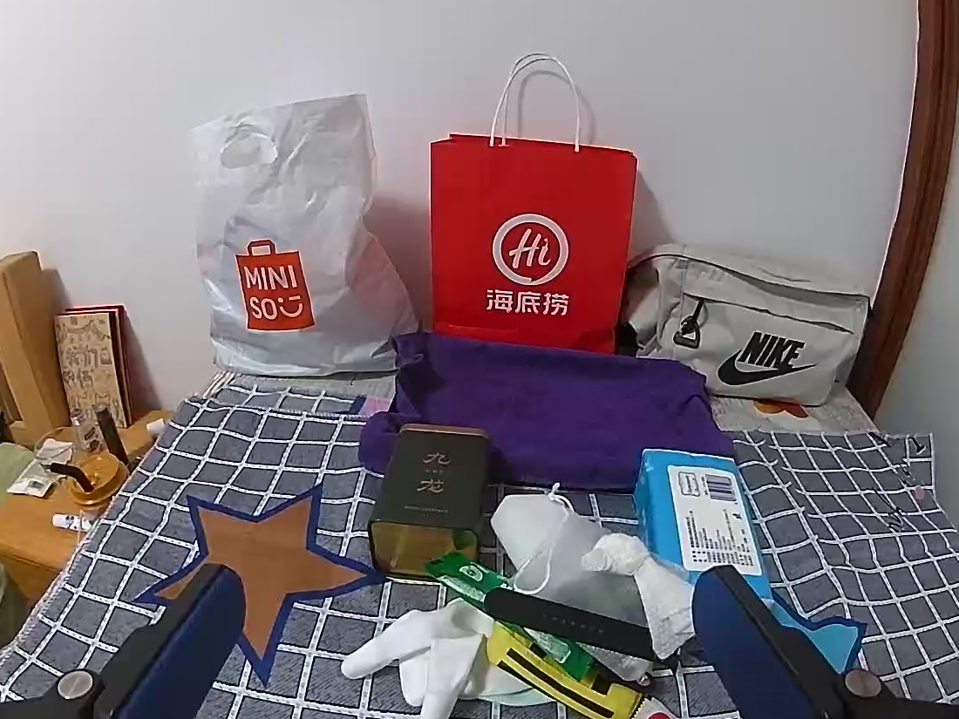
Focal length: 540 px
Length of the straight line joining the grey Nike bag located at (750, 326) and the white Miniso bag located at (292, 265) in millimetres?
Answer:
537 millimeters.
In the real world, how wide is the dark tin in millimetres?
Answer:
80 millimeters.
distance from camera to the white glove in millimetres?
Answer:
312 millimeters.
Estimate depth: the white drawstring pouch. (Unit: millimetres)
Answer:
338 millimeters.
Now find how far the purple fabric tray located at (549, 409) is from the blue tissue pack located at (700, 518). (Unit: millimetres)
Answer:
247 millimeters.
